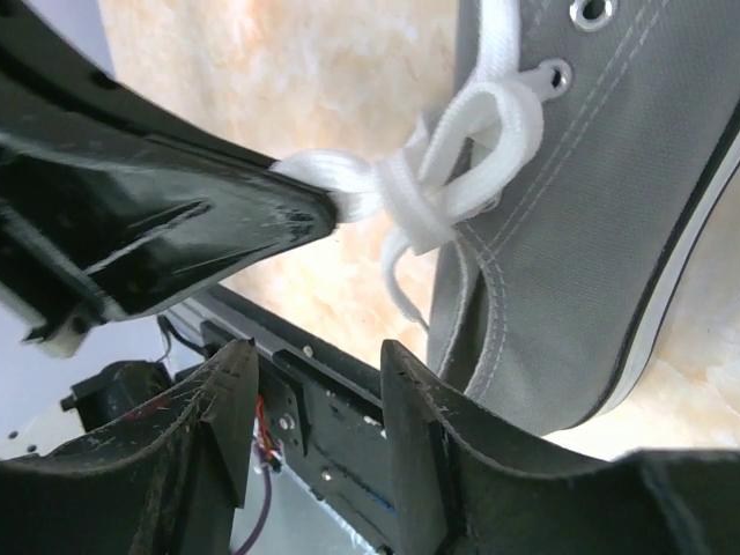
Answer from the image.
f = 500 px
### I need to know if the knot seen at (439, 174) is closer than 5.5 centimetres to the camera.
No.

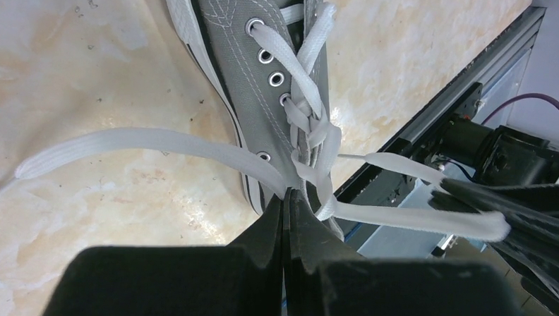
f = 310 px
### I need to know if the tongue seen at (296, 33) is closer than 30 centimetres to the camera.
Yes.

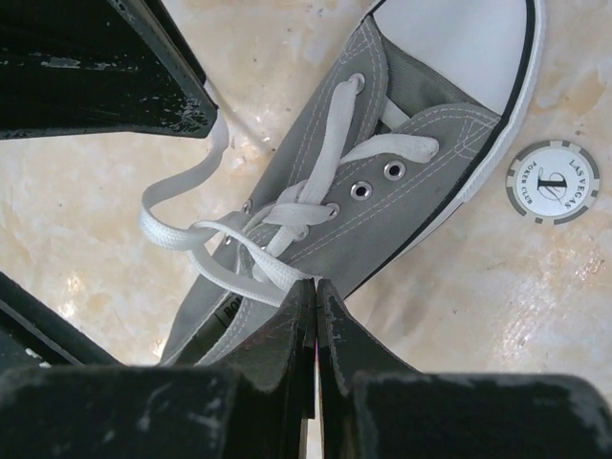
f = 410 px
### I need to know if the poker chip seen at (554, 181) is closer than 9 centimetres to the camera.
No.

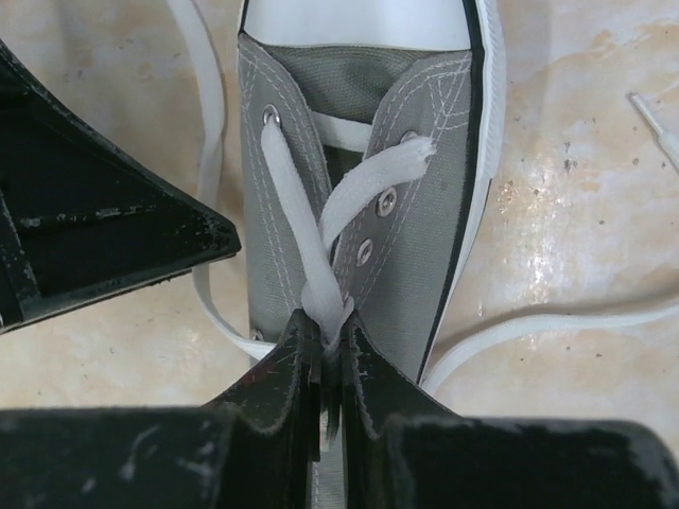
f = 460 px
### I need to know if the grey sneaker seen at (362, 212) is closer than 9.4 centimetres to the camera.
No.

